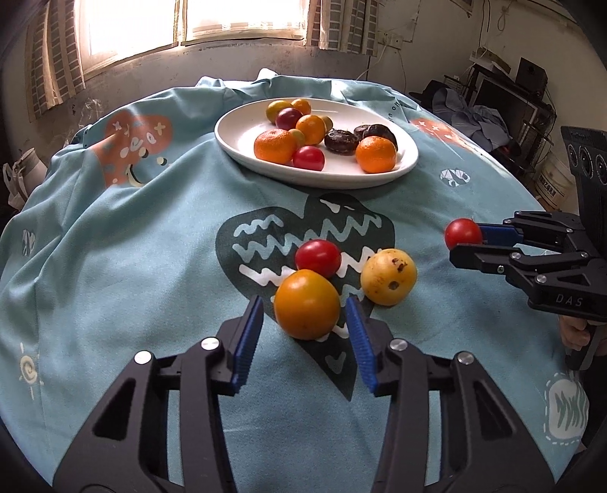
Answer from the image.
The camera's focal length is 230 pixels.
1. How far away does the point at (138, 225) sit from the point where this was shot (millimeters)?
171 mm.
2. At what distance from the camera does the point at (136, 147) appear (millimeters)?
210 mm.
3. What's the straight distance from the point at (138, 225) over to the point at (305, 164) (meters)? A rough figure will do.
0.17 m.
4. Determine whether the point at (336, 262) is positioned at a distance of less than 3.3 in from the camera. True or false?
False.
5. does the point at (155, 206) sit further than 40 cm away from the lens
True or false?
False.
